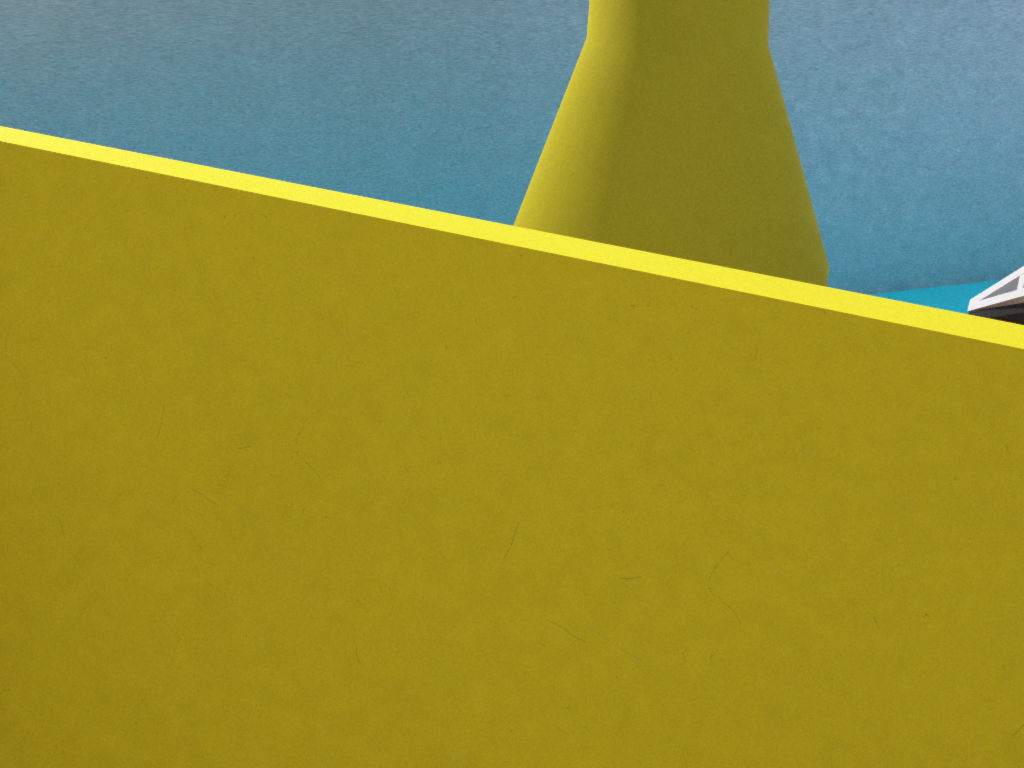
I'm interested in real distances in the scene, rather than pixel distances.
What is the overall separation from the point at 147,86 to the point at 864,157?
4.593 feet

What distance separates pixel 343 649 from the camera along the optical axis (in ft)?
0.611

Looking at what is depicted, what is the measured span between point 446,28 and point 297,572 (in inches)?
93.82

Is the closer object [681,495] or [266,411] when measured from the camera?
[681,495]

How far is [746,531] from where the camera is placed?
0.477 feet

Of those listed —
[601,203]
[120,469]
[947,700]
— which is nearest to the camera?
[947,700]

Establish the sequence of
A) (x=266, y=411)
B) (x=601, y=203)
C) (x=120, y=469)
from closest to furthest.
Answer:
1. (x=266, y=411)
2. (x=120, y=469)
3. (x=601, y=203)

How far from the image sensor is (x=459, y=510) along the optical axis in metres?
0.168

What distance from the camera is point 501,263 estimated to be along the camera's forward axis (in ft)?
0.506

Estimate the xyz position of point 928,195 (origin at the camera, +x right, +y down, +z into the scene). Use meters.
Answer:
(0.850, -0.385, 2.992)

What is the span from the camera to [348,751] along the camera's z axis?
191 mm

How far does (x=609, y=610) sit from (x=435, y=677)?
0.030m

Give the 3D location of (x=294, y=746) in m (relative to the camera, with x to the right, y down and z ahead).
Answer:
(-0.029, 0.049, 0.198)

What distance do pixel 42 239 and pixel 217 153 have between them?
227.3 centimetres

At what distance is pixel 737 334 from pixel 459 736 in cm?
6.7

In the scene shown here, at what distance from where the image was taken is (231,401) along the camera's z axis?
18.6 cm

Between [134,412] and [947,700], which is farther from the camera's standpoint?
[134,412]

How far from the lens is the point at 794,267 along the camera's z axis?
25.3 cm

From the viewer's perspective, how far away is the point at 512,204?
2640 mm

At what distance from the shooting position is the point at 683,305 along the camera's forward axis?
0.143 metres

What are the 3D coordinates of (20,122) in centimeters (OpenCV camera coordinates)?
(-76.2, -40.5, 227.2)
